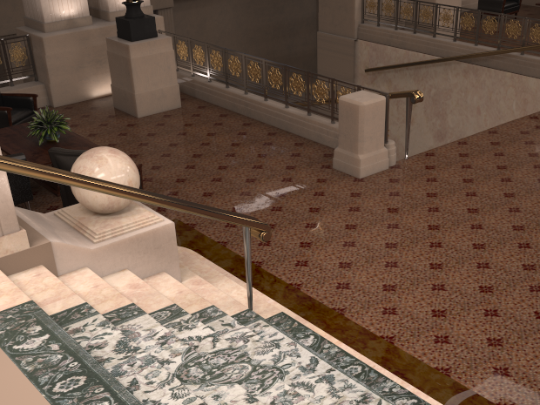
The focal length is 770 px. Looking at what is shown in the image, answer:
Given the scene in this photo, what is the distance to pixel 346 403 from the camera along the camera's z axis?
423 centimetres

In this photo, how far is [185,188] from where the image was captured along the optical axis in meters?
8.49

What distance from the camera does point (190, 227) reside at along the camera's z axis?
7.56 m

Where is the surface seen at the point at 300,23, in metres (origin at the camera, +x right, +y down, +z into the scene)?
(0.90, -5.09, 23.29)

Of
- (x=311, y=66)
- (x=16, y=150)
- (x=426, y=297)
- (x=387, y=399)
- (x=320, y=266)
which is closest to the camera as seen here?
(x=387, y=399)

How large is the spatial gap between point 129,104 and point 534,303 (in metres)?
6.75

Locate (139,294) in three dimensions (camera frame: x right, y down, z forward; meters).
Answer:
(-0.89, 0.63, 5.22)

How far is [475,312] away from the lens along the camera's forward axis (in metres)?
5.92

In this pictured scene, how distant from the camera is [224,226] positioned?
757cm

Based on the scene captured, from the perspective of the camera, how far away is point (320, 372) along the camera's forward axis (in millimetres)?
4766

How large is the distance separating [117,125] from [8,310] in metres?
6.51

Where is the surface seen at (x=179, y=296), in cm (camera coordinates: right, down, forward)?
(-64, 67, 543)

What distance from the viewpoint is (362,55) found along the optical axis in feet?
48.4

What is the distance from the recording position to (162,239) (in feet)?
18.7

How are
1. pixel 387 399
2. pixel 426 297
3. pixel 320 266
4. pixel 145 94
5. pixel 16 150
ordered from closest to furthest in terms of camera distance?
pixel 387 399 < pixel 426 297 < pixel 320 266 < pixel 16 150 < pixel 145 94

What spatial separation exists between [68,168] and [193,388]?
12.2 feet

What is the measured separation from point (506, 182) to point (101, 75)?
6361 millimetres

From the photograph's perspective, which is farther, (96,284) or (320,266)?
(320,266)

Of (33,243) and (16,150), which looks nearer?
(33,243)

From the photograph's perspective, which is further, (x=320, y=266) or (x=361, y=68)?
(x=361, y=68)

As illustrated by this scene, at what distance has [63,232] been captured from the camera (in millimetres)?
5556

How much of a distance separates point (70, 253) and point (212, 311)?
104 centimetres

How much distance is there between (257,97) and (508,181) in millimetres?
3779
